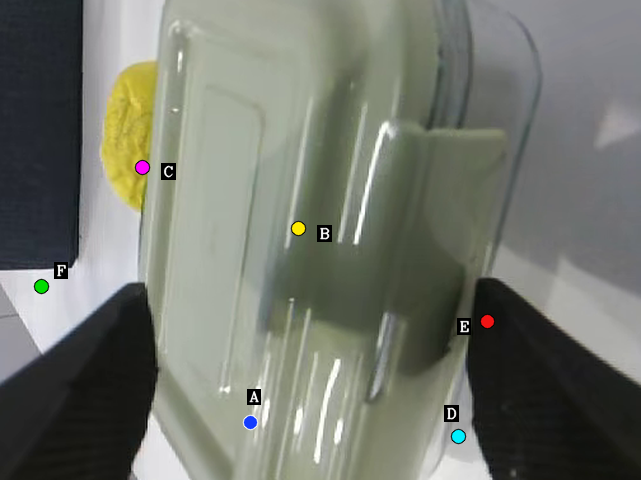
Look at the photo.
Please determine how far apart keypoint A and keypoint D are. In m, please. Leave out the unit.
0.065

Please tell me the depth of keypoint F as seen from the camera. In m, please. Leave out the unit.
0.569

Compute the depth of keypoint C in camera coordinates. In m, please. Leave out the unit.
0.246

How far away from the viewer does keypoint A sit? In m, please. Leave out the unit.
0.132

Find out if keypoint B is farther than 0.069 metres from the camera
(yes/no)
Yes

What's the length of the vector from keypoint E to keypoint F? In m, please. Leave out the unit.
0.539

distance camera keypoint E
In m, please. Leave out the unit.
0.110

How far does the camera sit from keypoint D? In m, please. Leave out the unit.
0.170

